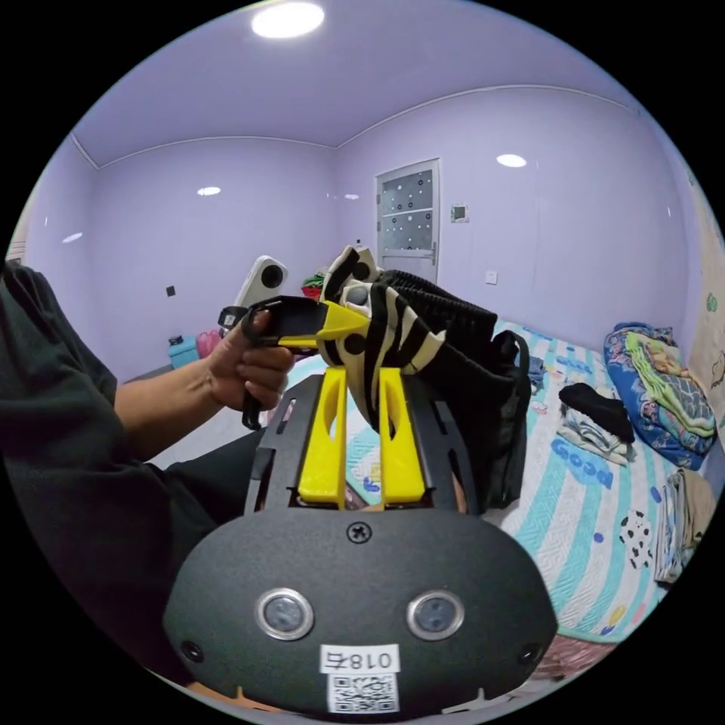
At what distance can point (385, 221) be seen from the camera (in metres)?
2.249

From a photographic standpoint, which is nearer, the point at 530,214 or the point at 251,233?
the point at 530,214

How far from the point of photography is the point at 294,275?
2.834 metres

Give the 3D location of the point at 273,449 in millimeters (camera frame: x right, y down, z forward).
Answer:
(-34, 29, 72)

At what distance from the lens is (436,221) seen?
69.22 inches

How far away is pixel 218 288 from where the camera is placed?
2.266m

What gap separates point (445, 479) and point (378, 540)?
3.1 cm

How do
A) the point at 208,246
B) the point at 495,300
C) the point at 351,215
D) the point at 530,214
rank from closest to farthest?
the point at 530,214 < the point at 495,300 < the point at 208,246 < the point at 351,215

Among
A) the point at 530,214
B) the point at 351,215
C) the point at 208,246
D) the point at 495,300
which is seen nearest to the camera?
the point at 530,214

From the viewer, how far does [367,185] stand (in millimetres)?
2195

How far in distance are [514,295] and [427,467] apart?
1969 mm

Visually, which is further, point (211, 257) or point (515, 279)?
point (211, 257)

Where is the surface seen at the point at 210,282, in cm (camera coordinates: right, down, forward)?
(-199.4, -112.8, 217.6)

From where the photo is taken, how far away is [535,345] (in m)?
1.136

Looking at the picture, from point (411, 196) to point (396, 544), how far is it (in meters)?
2.685

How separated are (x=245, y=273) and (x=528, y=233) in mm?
3141

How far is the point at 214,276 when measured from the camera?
7.152ft

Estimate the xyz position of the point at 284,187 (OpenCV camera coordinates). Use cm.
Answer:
(-114.3, -256.7, 221.2)

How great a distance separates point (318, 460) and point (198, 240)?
320.2 centimetres

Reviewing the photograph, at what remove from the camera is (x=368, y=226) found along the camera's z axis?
8.139 ft

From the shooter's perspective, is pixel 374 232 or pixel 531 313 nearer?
pixel 531 313

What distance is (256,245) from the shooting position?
2358 mm

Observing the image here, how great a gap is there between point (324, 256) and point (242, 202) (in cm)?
145.2
